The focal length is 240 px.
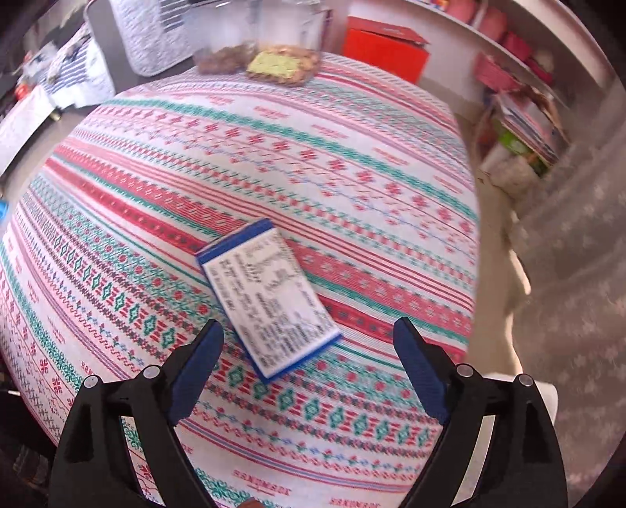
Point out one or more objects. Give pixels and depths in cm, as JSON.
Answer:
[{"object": "patterned tablecloth", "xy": [274, 164], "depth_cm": 20.3}]

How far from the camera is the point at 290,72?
0.804ft

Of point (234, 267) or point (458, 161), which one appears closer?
point (234, 267)

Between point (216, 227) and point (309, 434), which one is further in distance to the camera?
point (216, 227)

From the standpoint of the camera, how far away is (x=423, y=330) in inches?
6.30

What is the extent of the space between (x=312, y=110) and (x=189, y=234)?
19.5 cm

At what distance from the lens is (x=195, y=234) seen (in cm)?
17.0

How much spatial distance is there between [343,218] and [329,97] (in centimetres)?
18.8

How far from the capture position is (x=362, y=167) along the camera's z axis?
8.44 inches

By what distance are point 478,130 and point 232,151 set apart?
3.199 ft

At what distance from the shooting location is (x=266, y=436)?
0.401ft

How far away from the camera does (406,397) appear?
0.140m

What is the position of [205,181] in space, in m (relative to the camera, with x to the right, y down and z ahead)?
(-0.091, -0.068, 0.192)

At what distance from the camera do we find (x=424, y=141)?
0.804 ft

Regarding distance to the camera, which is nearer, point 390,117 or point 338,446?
point 338,446

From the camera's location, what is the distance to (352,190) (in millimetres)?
201

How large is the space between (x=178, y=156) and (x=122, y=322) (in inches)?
6.41

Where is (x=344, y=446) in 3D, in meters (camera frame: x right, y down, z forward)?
(0.024, 0.126, 0.124)
